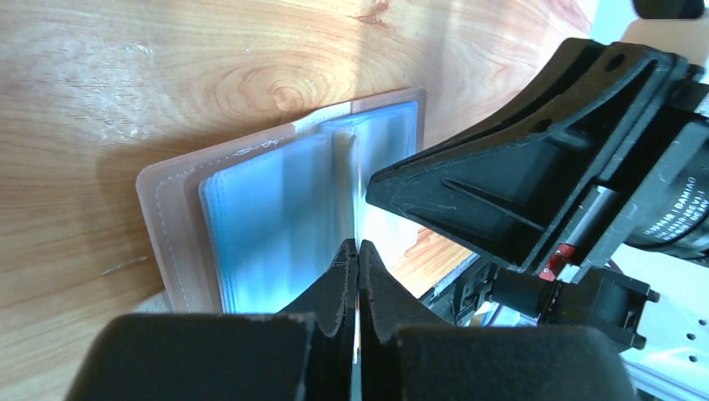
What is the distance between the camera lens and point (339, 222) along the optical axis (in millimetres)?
175

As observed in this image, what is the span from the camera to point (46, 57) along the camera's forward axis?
0.083 meters

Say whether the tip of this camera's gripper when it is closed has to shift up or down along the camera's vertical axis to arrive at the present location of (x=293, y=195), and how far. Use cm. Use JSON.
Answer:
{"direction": "up", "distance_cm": 2.1}

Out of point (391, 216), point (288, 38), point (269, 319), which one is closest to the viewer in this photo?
point (269, 319)

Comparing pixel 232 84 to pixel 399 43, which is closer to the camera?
pixel 232 84

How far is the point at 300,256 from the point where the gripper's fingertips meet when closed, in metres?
0.029

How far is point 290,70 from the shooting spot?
137 millimetres

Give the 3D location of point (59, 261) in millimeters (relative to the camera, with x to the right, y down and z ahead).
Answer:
(-82, 16, 97)

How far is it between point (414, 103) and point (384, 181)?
62 millimetres

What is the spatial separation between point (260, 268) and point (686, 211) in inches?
7.02

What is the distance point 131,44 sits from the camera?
0.313 feet

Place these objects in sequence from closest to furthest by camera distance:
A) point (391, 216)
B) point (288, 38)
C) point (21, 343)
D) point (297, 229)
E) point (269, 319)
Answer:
point (269, 319)
point (21, 343)
point (288, 38)
point (297, 229)
point (391, 216)

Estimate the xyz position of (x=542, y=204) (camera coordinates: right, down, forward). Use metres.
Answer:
(0.080, 0.000, 0.158)

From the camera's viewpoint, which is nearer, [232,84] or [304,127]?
[232,84]

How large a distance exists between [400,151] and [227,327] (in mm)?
175

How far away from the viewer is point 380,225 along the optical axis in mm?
206

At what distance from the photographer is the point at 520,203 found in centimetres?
16.2

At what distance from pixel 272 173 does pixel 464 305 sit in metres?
0.299

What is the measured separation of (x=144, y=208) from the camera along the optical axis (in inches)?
4.17

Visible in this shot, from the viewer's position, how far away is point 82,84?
9.0 cm

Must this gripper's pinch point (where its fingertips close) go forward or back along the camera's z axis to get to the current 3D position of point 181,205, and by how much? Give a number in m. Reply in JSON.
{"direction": "back", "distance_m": 0.035}

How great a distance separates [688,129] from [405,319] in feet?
0.418

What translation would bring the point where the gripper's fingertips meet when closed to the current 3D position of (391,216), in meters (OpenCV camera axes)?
(0.019, -0.010, 0.062)

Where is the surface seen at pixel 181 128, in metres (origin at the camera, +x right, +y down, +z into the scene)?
(-0.056, -0.024, 0.112)

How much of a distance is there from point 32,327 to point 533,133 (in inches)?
6.85

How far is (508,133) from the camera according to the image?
15.1 cm
